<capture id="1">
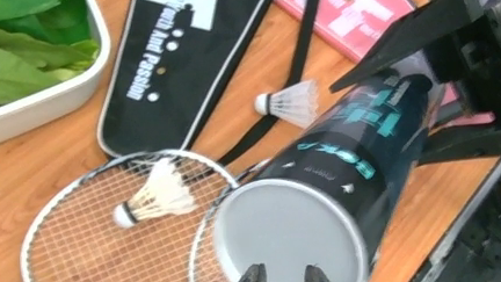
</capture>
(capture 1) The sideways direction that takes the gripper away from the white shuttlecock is right.
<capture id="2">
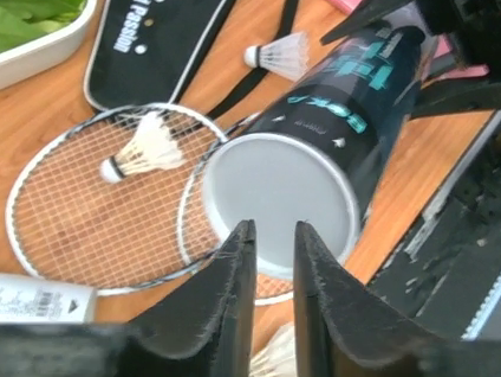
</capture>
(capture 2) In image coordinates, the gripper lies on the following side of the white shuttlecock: right.
